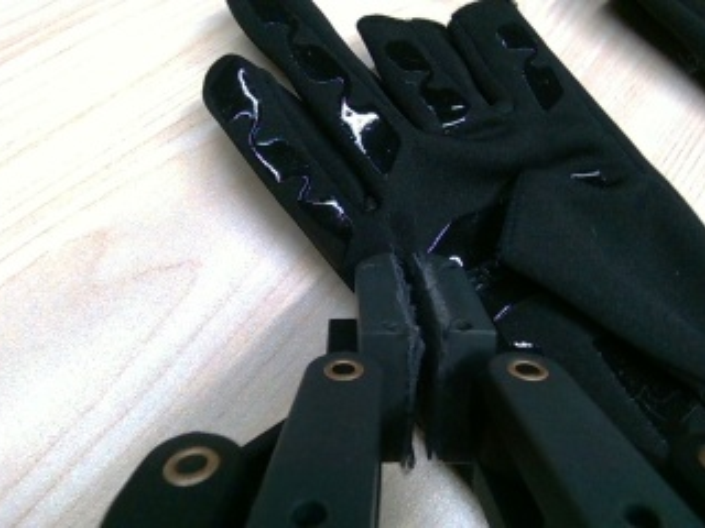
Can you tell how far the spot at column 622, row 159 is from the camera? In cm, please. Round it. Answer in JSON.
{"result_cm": 12}
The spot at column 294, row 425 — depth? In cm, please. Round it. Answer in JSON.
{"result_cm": 6}
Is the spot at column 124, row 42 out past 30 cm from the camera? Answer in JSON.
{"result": false}
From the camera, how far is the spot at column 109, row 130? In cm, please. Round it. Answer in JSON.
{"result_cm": 13}
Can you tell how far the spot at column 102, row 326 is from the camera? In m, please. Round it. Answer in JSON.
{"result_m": 0.11}
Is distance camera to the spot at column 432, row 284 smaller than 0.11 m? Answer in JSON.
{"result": true}
